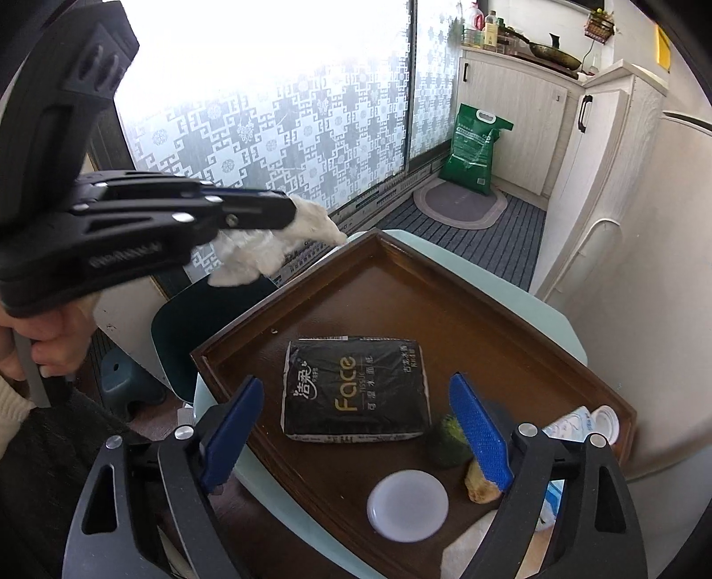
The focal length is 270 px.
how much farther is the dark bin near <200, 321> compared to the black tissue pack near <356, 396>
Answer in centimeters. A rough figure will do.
34 cm.
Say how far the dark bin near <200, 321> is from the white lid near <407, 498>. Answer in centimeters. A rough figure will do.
49 cm.
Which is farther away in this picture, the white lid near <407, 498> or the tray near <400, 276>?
The tray.
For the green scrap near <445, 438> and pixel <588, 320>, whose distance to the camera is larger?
Pixel <588, 320>.
